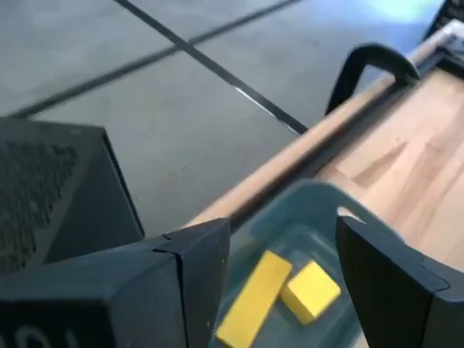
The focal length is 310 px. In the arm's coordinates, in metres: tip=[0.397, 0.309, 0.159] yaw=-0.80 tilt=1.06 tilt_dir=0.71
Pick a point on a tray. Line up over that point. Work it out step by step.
Tray: at (290, 228)
Where the gripper would land: (248, 330)
Offset right in the picture ≈ 0.038 m
Offset up in the picture ≈ 0.089 m
Picture right, in the arm's axes = (cos(yaw), sin(yaw)) = (cos(-0.80), sin(-0.80)) = (0.697, -0.717)
Picture up, in the arm's axes = (-sin(yaw), cos(yaw)) = (0.717, 0.697)
Move = offset right · picture right + offset up · picture up = 0.038 · (0.697, -0.717) + 0.089 · (0.717, 0.697) = (0.090, 0.035) m
Goal = tip + move = (0.397, 0.309) + (0.090, 0.035) = (0.487, 0.344) m
Distance to move = √(0.090² + 0.035²) = 0.097 m
Lined up before the move (within 0.02 m)? 0.097 ≥ 0.02, so no
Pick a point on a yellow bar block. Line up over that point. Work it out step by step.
Yellow bar block: at (245, 318)
Where the gripper would land: (248, 330)
Offset right in the picture ≈ -0.002 m
Offset up in the picture ≈ 0.008 m
Picture right, in the arm's axes = (cos(yaw), sin(yaw)) = (cos(-0.80), sin(-0.80)) = (0.697, -0.717)
Picture up, in the arm's axes = (-sin(yaw), cos(yaw)) = (0.717, 0.697)
Move = offset right · picture right + offset up · picture up = -0.002 · (0.697, -0.717) + 0.008 · (0.717, 0.697) = (0.004, 0.007) m
Goal = tip + move = (0.397, 0.309) + (0.004, 0.007) = (0.401, 0.316) m
Distance to move = √(0.004² + 0.007²) = 0.008 m
Lined up before the move (within 0.02 m)? 0.008 < 0.02, so yes
